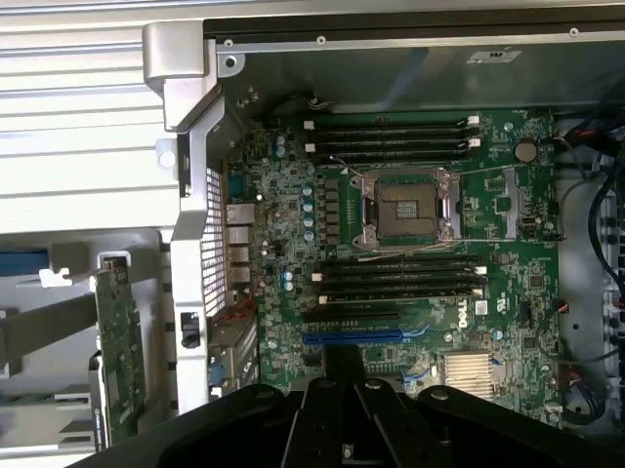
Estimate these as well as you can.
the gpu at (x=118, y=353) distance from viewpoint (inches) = 12.4
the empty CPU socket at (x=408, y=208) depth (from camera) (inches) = 13.9
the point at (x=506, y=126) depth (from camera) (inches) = 13.9
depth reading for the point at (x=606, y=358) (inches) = 14.4
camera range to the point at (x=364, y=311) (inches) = 14.0
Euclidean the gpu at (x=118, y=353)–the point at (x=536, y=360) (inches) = 14.7
